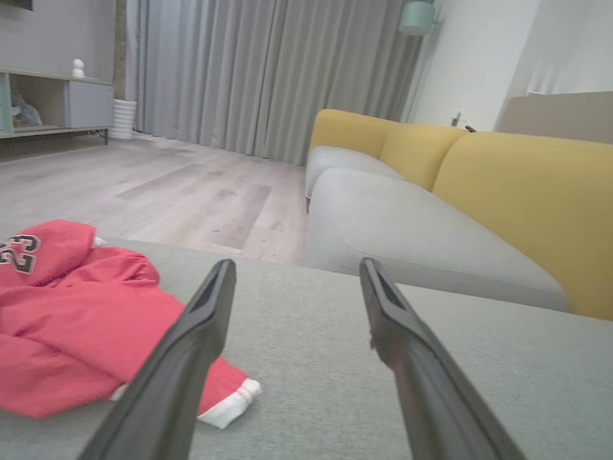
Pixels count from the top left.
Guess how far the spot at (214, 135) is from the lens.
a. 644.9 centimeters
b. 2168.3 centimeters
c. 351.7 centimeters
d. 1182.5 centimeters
c
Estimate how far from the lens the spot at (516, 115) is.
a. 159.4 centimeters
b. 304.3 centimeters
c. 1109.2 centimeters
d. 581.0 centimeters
a
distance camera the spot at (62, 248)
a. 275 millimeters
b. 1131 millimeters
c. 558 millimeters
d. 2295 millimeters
a
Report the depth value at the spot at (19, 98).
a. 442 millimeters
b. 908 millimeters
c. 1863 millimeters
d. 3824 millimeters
c
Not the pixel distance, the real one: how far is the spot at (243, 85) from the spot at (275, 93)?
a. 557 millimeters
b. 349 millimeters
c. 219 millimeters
b
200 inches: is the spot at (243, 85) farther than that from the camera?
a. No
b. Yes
a
